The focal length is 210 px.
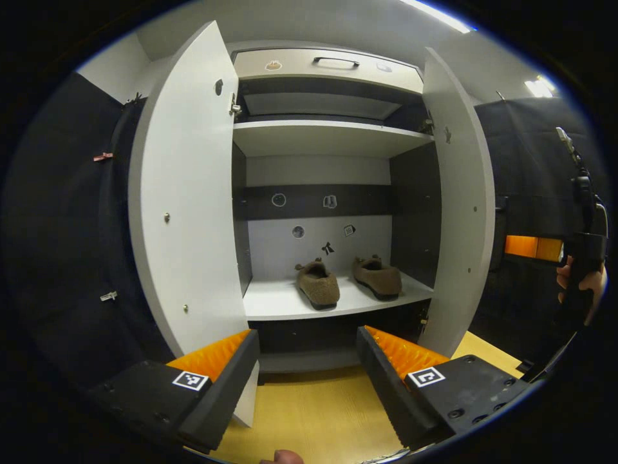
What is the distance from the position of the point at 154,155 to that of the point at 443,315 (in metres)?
0.596

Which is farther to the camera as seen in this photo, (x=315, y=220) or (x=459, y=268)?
(x=315, y=220)

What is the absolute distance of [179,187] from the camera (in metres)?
0.170

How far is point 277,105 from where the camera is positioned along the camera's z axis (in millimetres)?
537

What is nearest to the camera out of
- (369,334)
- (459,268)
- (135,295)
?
(369,334)

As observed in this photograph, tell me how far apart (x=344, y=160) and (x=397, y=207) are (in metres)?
0.257

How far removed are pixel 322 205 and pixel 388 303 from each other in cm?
40.1

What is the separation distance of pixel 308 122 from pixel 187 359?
1.567ft

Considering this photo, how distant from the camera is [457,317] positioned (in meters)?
0.332

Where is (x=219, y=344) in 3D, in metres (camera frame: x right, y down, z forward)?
(-0.060, 0.087, 0.111)

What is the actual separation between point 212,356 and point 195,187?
19.8cm

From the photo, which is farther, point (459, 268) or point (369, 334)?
point (459, 268)

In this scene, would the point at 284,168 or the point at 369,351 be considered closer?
the point at 369,351

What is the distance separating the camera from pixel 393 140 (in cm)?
46.5

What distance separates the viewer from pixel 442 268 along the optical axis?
1.358 feet

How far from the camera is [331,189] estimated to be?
666mm

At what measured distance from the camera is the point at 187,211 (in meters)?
0.188

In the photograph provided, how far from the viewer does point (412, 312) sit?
1.668ft

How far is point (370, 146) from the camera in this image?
0.536 metres

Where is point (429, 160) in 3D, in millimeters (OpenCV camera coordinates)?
(320, -214, 447)

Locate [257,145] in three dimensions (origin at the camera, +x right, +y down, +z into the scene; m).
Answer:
(-0.137, -0.267, 0.500)

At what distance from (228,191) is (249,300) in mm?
296

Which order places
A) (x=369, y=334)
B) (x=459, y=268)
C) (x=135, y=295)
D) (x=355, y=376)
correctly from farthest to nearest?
(x=135, y=295)
(x=355, y=376)
(x=459, y=268)
(x=369, y=334)
